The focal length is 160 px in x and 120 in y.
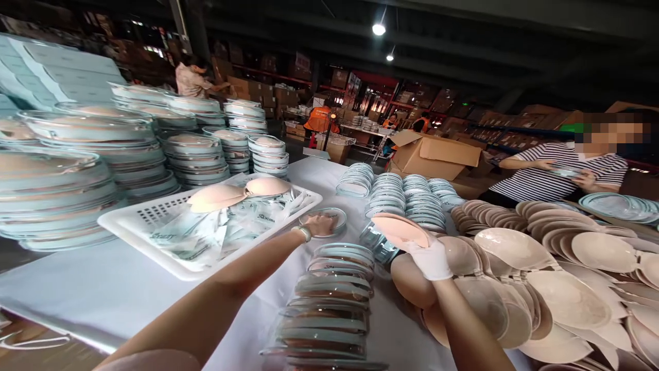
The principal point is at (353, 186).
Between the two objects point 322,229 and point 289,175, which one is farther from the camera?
point 289,175

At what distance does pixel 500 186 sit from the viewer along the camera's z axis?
4.156 feet

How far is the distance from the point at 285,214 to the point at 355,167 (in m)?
0.620

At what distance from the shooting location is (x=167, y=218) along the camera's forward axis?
0.442 metres

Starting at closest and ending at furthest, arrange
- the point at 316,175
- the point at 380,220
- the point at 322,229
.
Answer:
the point at 380,220 < the point at 322,229 < the point at 316,175

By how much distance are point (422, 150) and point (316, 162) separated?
3.664ft

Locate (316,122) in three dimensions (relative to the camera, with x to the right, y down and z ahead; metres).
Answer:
(-0.712, -1.616, 3.109)

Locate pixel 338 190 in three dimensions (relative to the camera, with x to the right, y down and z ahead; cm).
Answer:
(-8.0, 2.6, 83.1)

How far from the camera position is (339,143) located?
2566 mm

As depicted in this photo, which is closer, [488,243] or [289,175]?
[488,243]

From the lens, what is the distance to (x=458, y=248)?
0.453m

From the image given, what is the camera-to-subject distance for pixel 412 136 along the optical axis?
5.837 feet

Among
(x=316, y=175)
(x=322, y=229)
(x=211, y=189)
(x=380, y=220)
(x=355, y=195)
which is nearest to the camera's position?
(x=380, y=220)

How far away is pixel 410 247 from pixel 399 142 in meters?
1.780

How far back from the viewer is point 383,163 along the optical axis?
389.1 centimetres

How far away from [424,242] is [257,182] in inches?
21.33

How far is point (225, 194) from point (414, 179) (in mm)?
922

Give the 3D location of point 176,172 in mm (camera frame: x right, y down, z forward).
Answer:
(-638, -69, 585)

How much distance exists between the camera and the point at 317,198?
58.4cm

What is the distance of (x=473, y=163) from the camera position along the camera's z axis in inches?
69.76

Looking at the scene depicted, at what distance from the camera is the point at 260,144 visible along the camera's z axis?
662 millimetres

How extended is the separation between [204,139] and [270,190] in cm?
33.7
